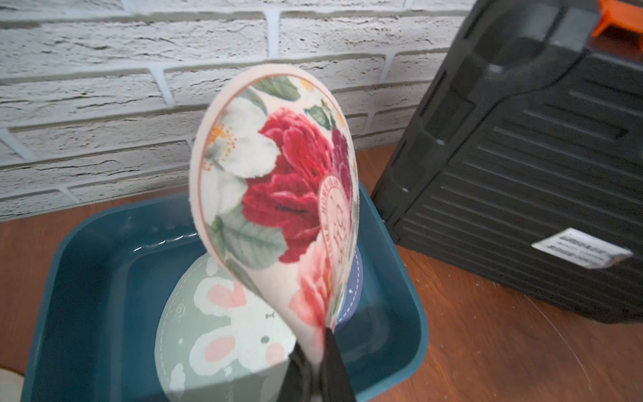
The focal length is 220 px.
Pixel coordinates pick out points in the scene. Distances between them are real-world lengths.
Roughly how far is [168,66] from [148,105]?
56 millimetres

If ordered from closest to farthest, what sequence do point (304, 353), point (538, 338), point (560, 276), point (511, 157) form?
point (304, 353), point (511, 157), point (560, 276), point (538, 338)

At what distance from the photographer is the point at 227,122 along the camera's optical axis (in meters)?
0.093

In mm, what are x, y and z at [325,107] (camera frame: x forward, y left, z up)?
(140, -5, 57)

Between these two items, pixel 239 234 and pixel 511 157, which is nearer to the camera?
pixel 239 234

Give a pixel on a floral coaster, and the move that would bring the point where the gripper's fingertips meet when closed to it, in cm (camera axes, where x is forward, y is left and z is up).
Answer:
[279, 194], offset (-0.3, 1.5, 5.5)

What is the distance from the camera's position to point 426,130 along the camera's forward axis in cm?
19.9

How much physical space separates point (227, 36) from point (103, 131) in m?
0.193

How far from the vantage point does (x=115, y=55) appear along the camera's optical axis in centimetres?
22.9

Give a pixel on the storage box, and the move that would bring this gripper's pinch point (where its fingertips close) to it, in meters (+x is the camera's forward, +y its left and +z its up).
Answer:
(104, 279), offset (0.176, 0.256, -0.032)

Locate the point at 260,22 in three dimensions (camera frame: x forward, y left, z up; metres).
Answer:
(0.247, 0.062, 0.189)

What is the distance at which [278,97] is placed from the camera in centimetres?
11.1

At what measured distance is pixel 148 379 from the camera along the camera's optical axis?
24.7 centimetres

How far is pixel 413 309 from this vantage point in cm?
24.8

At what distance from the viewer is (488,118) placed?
16.4cm

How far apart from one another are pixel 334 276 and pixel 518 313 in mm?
375

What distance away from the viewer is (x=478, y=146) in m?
0.182

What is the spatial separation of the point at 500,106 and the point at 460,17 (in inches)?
9.98

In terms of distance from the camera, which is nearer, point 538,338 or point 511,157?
point 511,157
